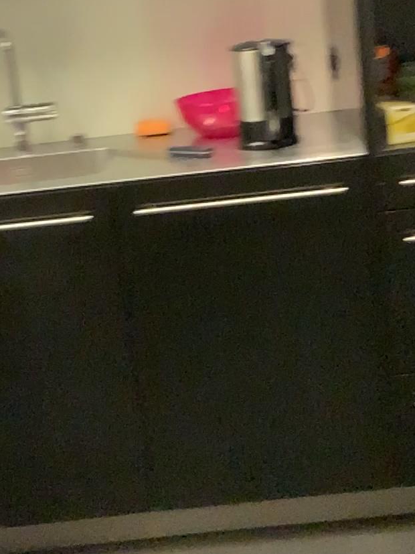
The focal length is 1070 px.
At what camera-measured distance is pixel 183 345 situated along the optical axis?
240 cm

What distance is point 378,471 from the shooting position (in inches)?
99.2

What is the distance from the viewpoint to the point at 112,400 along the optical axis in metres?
2.44

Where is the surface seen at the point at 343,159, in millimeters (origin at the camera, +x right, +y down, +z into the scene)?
(292, -251, 2288)

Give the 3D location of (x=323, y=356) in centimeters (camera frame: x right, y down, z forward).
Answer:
(26, 17, 241)

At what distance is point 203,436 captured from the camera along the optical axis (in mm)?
2470

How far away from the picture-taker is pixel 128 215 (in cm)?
230

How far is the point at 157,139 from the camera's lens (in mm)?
2808

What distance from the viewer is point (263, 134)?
2.39 metres

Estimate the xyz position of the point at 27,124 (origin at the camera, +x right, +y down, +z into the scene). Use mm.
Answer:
(-481, -406, 2837)

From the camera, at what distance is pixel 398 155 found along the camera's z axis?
2.29 metres

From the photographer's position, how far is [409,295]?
2370mm
